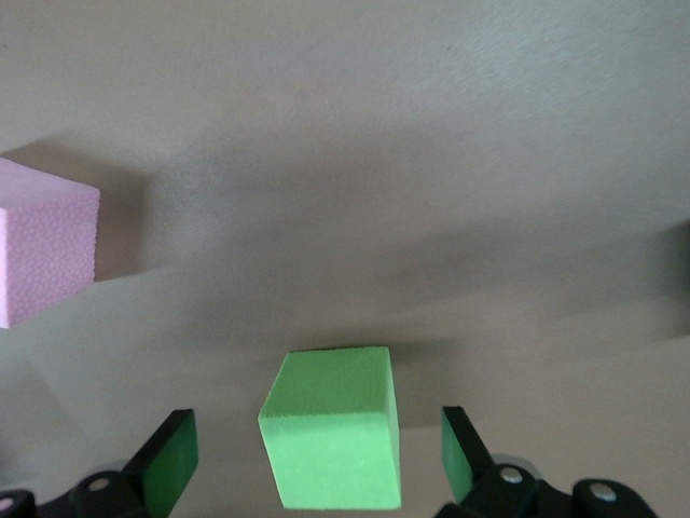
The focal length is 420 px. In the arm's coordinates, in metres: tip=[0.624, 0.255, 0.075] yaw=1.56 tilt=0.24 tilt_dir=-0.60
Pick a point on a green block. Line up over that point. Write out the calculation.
Green block: pixel (329, 412)
Going straight down, the gripper lands at: (346, 322)
Gap right in the image: about 0.000 m
Gap up in the image: about -0.018 m
Image right, in the arm's axes = (cos(yaw), sin(yaw)) = (cos(1.56), sin(1.56)) = (0.011, 1.000)
Image up, in the arm's axes = (-sin(yaw), cos(yaw)) = (-1.000, 0.011)
Move = gap right * image right + gap up * image up = 0.000 * (0.011, 1.000) + (-0.018) * (-1.000, 0.011) = (0.018, 0.000) m
Target = tip + move = (0.624, 0.255) + (0.018, 0.000) = (0.642, 0.255) m
Distance to move = sqrt(0.018^2 + 0.000^2) = 0.018 m
Already lined up (within 0.02 m)? 0.018 < 0.02, so yes
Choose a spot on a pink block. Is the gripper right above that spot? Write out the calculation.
Pink block: pixel (49, 213)
Going straight down, the gripper lands at: (346, 322)
Gap right in the image: about -0.139 m
Gap up in the image: about 0.069 m
Image right, in the arm's axes = (cos(yaw), sin(yaw)) = (cos(1.56), sin(1.56)) = (0.011, 1.000)
Image up, in the arm's axes = (-sin(yaw), cos(yaw)) = (-1.000, 0.011)
Move = gap right * image right + gap up * image up = -0.139 * (0.011, 1.000) + 0.069 * (-1.000, 0.011) = (-0.071, -0.138) m
Target = tip + move = (0.624, 0.255) + (-0.071, -0.138) = (0.553, 0.117) m
Distance to move = sqrt((-0.071)^2 + (-0.138)^2) = 0.155 m
Lined up (within 0.02 m)? 0.155 >= 0.02, so no
